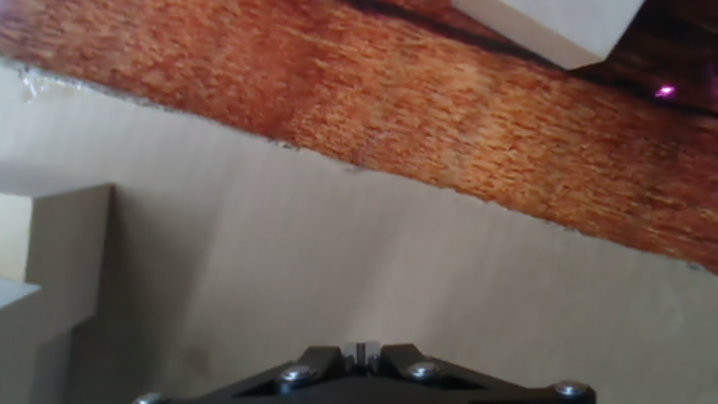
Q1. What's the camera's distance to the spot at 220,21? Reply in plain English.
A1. The spot at 220,21 sits about 29.2 centimeters away.

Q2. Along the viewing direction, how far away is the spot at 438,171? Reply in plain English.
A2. Its depth is about 29.2 centimeters.

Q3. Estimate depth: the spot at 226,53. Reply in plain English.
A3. 29.3 centimeters from the camera.

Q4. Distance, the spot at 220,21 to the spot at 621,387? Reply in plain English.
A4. Straight line: 23.8 centimeters.

